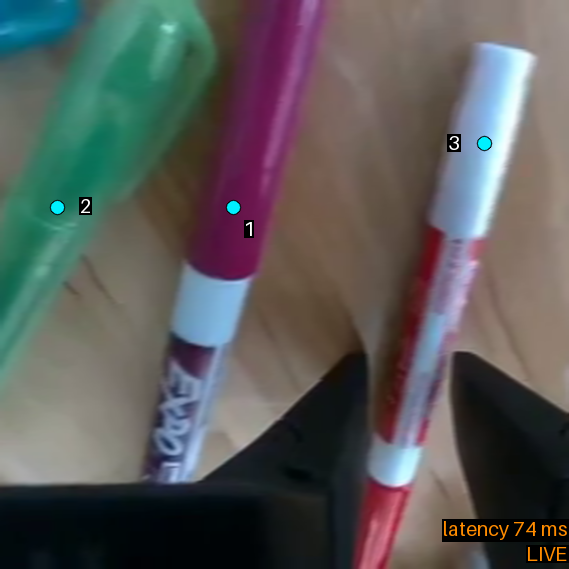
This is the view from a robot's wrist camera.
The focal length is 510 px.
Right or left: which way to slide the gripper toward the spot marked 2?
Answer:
left
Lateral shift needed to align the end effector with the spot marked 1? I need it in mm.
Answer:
31 mm left
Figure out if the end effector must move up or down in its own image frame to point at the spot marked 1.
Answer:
up
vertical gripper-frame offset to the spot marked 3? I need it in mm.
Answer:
48 mm up
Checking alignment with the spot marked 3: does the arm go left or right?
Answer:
right
